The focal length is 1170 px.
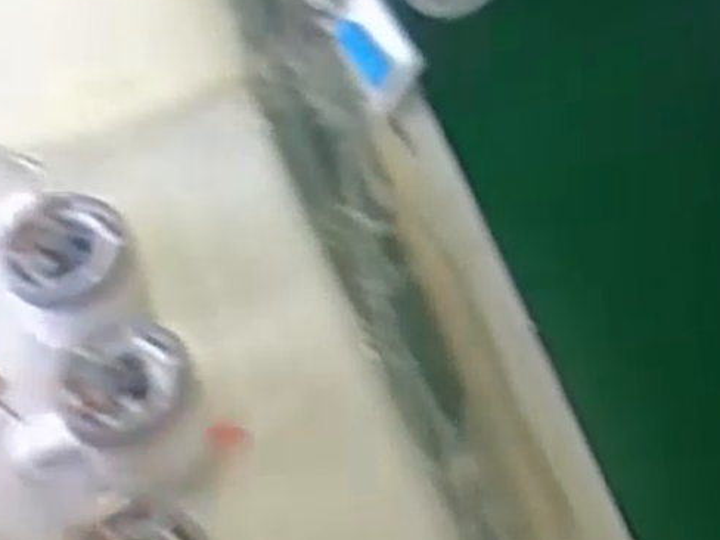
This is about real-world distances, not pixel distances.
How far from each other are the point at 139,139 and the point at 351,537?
23.4cm

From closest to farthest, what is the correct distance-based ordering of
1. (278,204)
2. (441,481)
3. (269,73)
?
(441,481) < (278,204) < (269,73)

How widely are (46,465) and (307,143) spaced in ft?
0.767

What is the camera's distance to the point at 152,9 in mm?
683

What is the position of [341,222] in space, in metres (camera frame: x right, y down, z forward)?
(-0.010, -0.025, 0.611)

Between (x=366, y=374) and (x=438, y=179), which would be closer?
(x=366, y=374)

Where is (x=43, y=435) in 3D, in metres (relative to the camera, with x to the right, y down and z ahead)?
(-0.135, 0.071, 0.502)

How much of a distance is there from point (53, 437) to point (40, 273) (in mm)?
75

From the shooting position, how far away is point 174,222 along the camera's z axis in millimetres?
590

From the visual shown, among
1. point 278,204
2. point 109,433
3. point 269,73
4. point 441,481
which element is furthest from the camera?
point 269,73

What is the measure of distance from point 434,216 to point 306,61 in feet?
0.410

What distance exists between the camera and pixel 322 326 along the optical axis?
0.573 m

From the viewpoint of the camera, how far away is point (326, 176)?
62.8 cm

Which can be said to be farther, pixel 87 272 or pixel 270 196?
pixel 270 196

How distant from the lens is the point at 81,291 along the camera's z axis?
520mm

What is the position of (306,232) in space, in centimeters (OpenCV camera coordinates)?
(-2.7, -1.9, 58.9)

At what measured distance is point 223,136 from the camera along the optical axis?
1.986ft

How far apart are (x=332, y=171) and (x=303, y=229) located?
5.3 centimetres

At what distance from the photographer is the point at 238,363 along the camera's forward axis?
0.559 m

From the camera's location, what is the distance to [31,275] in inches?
20.59

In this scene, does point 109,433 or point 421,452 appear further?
point 421,452

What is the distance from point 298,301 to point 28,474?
15.4 centimetres

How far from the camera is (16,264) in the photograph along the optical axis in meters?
0.527
